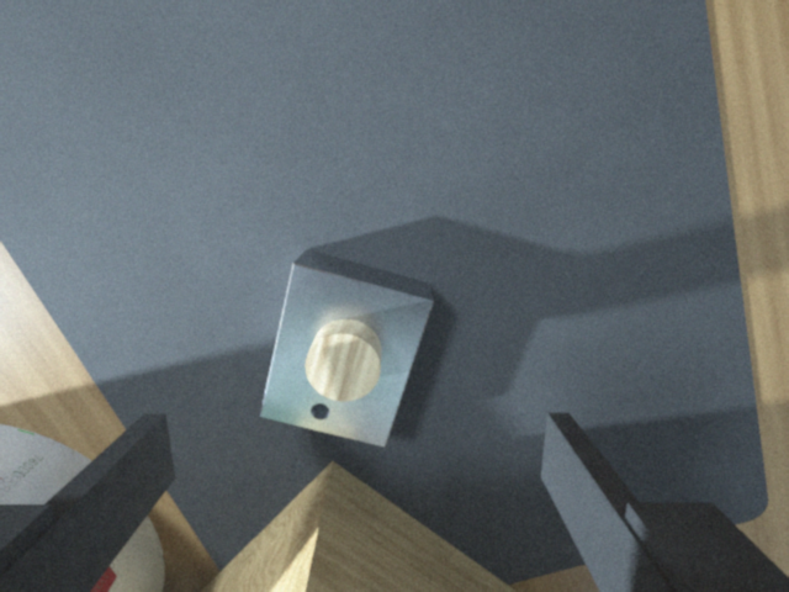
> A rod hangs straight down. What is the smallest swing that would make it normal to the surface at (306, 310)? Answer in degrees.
0 degrees.
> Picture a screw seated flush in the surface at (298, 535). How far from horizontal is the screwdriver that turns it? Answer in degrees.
0 degrees.
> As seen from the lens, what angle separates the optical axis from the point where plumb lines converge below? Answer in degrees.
18 degrees.
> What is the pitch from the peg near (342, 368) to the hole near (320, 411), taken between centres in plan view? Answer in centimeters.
3 centimetres.
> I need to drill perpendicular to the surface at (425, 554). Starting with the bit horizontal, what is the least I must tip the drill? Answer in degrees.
0 degrees.
